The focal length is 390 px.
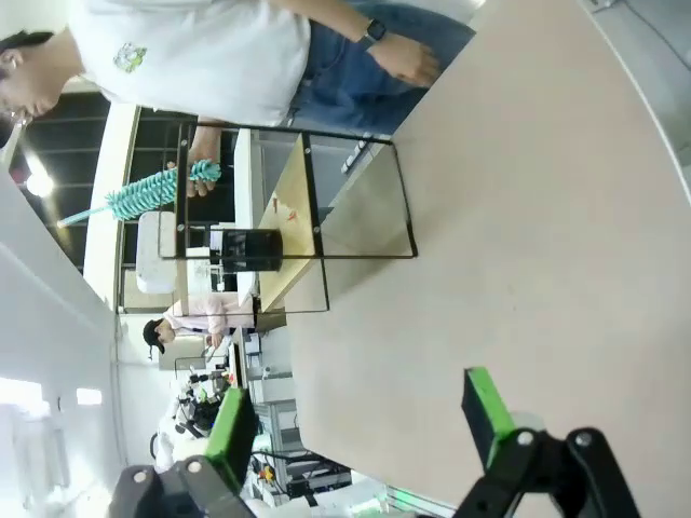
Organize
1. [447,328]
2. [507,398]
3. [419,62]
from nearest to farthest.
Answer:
[507,398]
[447,328]
[419,62]

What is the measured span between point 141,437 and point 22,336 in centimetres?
328.6

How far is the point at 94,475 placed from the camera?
10.477 ft

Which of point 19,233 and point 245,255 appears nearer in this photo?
point 245,255

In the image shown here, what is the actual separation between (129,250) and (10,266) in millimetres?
3694

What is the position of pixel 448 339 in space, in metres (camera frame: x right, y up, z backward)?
(0.138, -0.097, -0.504)

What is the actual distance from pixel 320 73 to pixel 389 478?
0.789m

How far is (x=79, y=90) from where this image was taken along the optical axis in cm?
520.0

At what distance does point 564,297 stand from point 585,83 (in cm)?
20.8

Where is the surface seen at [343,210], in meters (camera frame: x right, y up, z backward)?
(-0.005, 0.121, -0.830)

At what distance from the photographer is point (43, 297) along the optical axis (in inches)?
109.94

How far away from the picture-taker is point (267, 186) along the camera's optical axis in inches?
84.70

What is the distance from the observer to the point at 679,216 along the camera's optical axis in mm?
218

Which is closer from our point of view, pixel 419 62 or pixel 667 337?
pixel 667 337

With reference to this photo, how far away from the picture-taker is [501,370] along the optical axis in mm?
410

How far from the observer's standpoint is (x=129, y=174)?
5.744 metres

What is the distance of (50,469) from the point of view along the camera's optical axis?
222.7 cm

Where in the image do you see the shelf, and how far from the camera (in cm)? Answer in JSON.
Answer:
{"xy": [289, 208], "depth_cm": 60.6}
